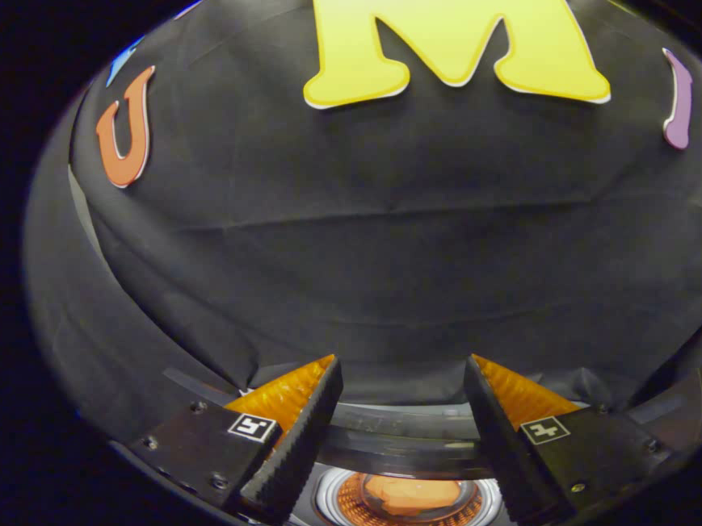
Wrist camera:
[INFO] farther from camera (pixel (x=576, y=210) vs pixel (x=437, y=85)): pixel (x=576, y=210)
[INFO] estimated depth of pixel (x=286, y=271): 48.4 centimeters
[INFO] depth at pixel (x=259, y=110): 26.9 centimeters
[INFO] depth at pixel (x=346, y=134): 27.7 centimeters
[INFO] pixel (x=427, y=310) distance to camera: 47.4 centimeters
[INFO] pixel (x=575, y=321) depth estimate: 40.5 centimeters
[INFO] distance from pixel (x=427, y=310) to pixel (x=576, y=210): 33.5 centimeters
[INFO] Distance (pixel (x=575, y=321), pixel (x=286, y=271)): 63.4 centimeters
